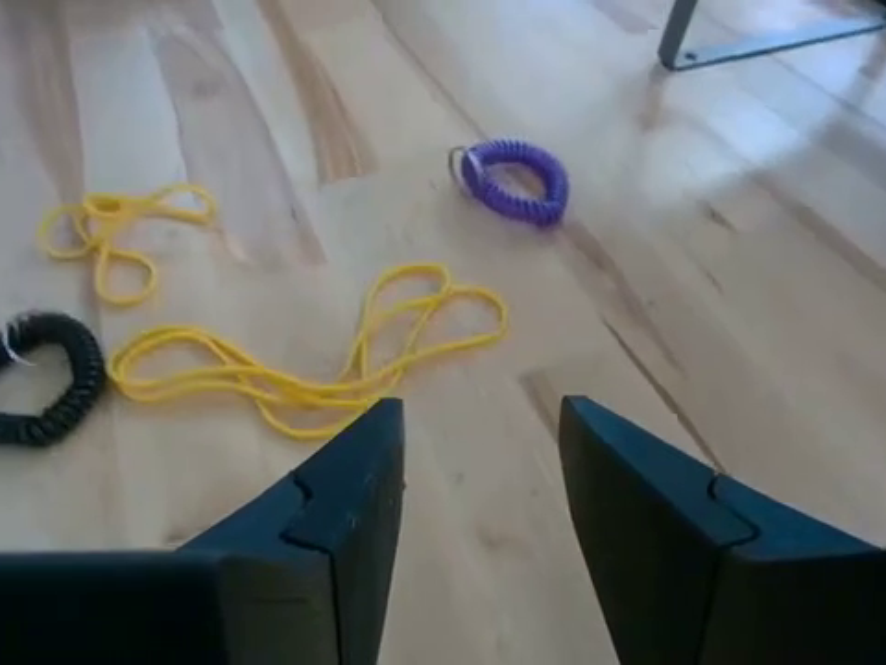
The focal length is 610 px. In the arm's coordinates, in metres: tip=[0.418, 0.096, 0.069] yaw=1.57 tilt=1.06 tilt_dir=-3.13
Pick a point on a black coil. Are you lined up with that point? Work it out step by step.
Black coil: at (41, 329)
Going straight down, the gripper lands at: (484, 578)
Gap right in the image: about -0.150 m
Gap up in the image: about 0.077 m
Image right, in the arm's axes = (cos(yaw), sin(yaw)) = (cos(1.57), sin(1.57)) = (0.001, 1.000)
Image up, in the arm's axes = (-sin(yaw), cos(yaw)) = (-1.000, 0.001)
Move = gap right * image right + gap up * image up = -0.150 * (0.001, 1.000) + 0.077 * (-1.000, 0.001) = (-0.077, -0.150) m
New position = tip + move = (0.418, 0.096) + (-0.077, -0.150) = (0.341, -0.054) m
Distance to move = sqrt((-0.077)^2 + (-0.150)^2) = 0.169 m
Lined up (within 0.02 m)? 0.169 >= 0.02, so no
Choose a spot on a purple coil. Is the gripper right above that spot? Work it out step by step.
Purple coil: at (504, 150)
Going straight down, the gripper lands at: (484, 578)
Gap right in the image: about 0.019 m
Gap up in the image: about 0.189 m
Image right, in the arm's axes = (cos(yaw), sin(yaw)) = (cos(1.57), sin(1.57)) = (0.001, 1.000)
Image up, in the arm's axes = (-sin(yaw), cos(yaw)) = (-1.000, 0.001)
Move = gap right * image right + gap up * image up = 0.019 * (0.001, 1.000) + 0.189 * (-1.000, 0.001) = (-0.189, 0.019) m
New position = tip + move = (0.418, 0.096) + (-0.189, 0.019) = (0.229, 0.115) m
Distance to move = sqrt((-0.189)^2 + 0.019^2) = 0.190 m
Lined up (within 0.02 m)? 0.190 >= 0.02, so no
